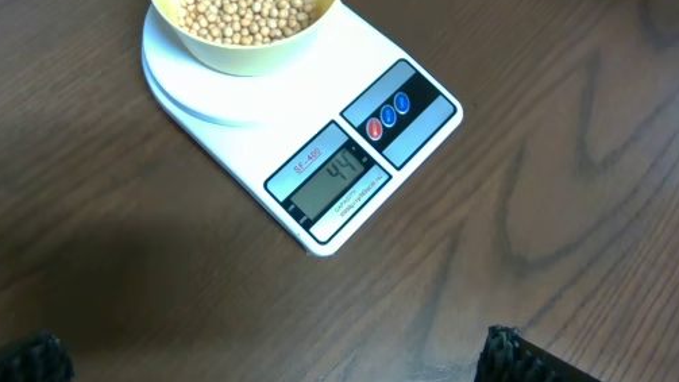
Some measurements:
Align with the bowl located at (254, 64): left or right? left
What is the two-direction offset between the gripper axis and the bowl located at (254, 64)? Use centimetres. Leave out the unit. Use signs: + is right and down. (-1.4, -3.2)
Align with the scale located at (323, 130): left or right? right
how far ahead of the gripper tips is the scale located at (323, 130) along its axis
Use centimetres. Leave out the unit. 21.2
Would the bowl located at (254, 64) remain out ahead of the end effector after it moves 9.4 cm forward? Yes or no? Yes.
